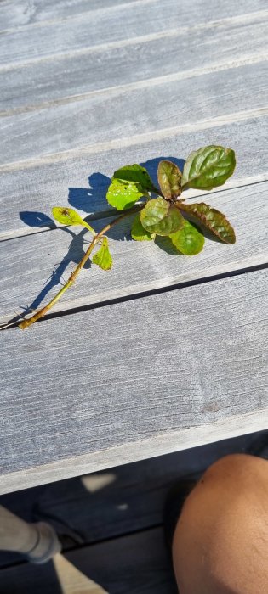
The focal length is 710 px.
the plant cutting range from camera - 394 millimetres
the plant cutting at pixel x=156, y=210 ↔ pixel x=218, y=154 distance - 47 millimetres
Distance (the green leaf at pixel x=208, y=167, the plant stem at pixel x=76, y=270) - 95 millimetres
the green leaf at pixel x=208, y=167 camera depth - 401 millimetres
